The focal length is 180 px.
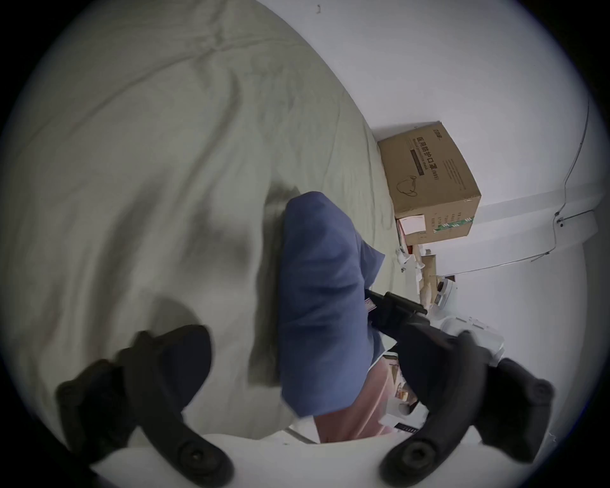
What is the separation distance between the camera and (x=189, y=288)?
0.302 ft

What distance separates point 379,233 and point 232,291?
44.3 cm

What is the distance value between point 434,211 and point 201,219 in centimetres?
100.3

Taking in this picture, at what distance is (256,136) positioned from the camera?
0.158m

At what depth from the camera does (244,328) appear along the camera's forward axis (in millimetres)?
116

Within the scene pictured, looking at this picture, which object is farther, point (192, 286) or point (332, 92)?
point (332, 92)

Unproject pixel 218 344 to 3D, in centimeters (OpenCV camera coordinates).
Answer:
(-5.7, 6.5, 9.8)

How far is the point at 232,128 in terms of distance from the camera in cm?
13.4

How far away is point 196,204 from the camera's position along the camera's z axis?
0.341 ft

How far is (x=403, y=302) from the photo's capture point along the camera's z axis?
0.202 metres

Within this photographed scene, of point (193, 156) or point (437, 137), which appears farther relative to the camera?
point (437, 137)

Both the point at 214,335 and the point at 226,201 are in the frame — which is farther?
the point at 226,201

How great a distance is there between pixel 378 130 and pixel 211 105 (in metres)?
1.210

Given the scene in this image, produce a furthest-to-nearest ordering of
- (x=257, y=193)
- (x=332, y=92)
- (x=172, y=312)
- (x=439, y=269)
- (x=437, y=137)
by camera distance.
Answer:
1. (x=439, y=269)
2. (x=437, y=137)
3. (x=332, y=92)
4. (x=257, y=193)
5. (x=172, y=312)

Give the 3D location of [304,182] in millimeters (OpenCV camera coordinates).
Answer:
(-1, -76, 212)

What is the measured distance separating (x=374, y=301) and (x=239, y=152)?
0.775 feet

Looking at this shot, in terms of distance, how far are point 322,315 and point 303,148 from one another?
0.211 metres

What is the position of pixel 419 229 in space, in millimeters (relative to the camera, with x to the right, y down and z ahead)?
(688, -95, 952)

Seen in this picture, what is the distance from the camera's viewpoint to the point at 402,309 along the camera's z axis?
7.73 inches

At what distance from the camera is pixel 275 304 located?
146mm

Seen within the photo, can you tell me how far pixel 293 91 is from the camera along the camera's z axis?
0.238m

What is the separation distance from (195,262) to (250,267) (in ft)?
0.141

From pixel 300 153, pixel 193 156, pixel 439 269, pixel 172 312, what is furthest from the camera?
pixel 439 269
